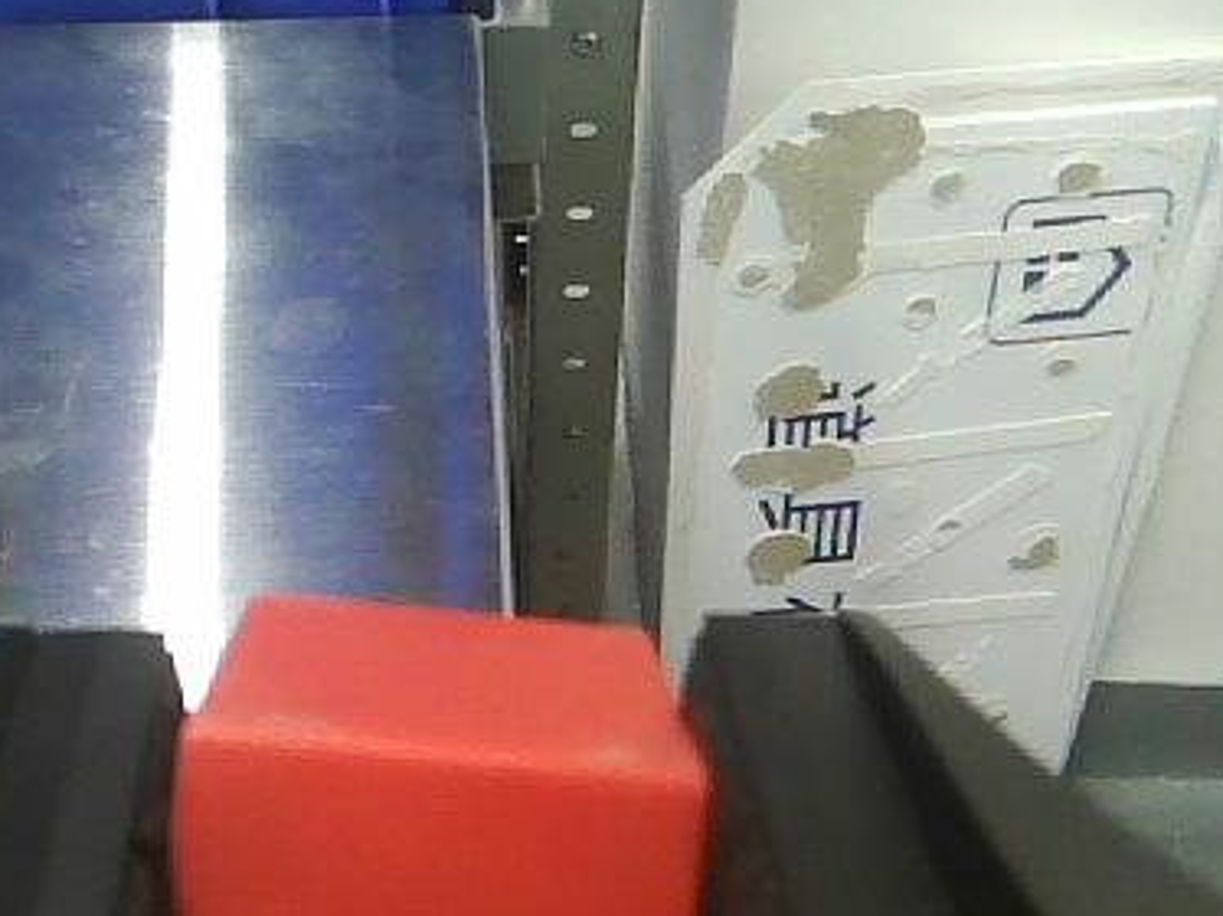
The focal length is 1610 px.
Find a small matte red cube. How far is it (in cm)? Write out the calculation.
Position in the image: (436, 757)
Opposite edges: (173, 861), (702, 878)
Span in the image = sqrt((702 - 173)^2 + (878 - 861)^2) = 529 px
True span: about 3.1 cm
Distance from the camera = focal length * true span / span in the image = 1610 * 3.1 / 529 = 9.4 cm
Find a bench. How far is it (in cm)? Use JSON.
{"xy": [44, 217], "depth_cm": 51.0}
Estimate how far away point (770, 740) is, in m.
0.098
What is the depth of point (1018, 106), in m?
0.876
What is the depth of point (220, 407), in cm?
43.5
